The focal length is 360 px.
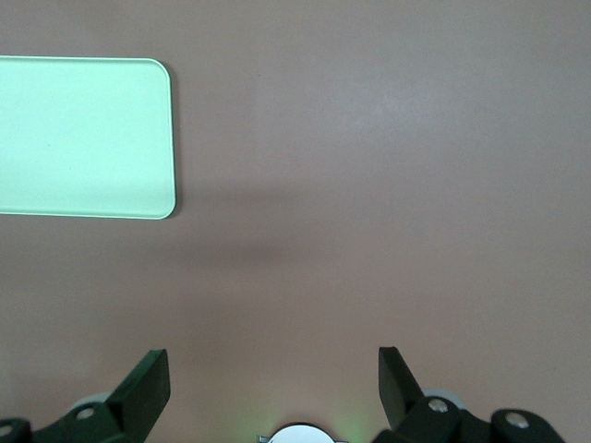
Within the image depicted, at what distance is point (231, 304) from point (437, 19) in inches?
23.12

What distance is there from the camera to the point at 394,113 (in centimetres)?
57.8

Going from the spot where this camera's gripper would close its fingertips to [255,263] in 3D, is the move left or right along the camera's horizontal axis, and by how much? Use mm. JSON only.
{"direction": "left", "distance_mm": 66}

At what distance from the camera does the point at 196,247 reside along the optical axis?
2.122 ft

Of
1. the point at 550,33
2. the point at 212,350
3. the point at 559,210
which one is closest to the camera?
the point at 550,33

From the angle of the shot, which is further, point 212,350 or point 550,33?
point 212,350

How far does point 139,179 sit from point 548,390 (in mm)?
849

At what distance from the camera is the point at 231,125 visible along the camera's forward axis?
1.958 ft

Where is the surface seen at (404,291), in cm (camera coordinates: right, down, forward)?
(19.1, 12.3, 64.3)

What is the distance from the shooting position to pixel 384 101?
22.63 inches

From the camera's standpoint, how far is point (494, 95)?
1.848 feet

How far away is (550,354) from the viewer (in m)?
0.66

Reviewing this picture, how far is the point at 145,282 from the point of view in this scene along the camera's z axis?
0.67 metres

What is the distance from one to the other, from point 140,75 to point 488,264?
674mm

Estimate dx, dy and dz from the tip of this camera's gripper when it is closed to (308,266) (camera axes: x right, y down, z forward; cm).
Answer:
(3.1, 1.8, 47.9)

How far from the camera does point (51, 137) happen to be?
612 millimetres

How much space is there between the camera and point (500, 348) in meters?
0.66

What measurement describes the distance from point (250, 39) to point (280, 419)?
0.71m

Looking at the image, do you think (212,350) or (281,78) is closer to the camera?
(281,78)

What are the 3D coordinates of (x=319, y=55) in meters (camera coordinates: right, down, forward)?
(0.035, -0.266, 0.565)

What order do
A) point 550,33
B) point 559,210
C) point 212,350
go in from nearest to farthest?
point 550,33
point 559,210
point 212,350

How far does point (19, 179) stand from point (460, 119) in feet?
2.51

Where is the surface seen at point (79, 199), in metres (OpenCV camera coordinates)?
(-0.390, -0.042, 0.635)

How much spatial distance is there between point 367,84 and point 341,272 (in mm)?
321

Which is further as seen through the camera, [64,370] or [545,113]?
[64,370]

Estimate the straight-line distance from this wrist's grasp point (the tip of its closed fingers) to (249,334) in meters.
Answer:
0.54

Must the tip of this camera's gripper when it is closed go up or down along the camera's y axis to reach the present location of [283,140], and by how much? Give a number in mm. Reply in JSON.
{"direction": "up", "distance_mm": 197}
